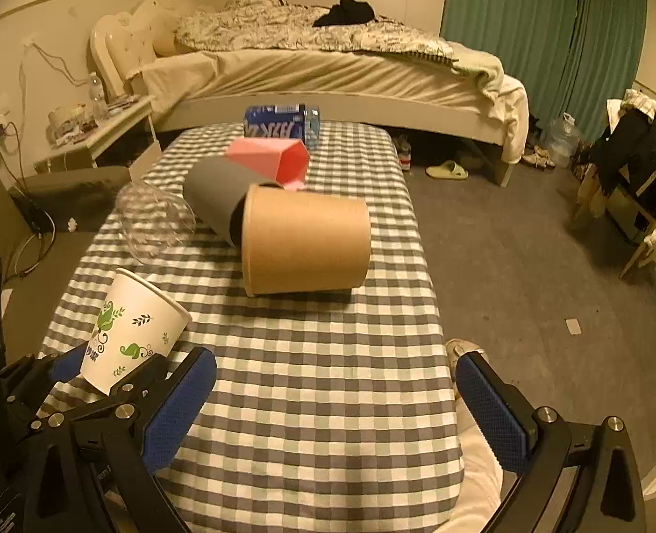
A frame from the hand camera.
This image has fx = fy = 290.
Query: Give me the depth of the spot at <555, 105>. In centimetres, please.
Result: 213.9 centimetres
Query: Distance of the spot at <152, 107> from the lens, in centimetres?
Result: 101.2 centimetres
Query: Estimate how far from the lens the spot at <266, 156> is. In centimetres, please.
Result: 30.0 centimetres
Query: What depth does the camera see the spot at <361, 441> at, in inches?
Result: 6.6 inches
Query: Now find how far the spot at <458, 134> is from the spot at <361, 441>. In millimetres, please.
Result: 1395 millimetres
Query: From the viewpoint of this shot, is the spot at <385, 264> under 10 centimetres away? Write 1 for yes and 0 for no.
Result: 0
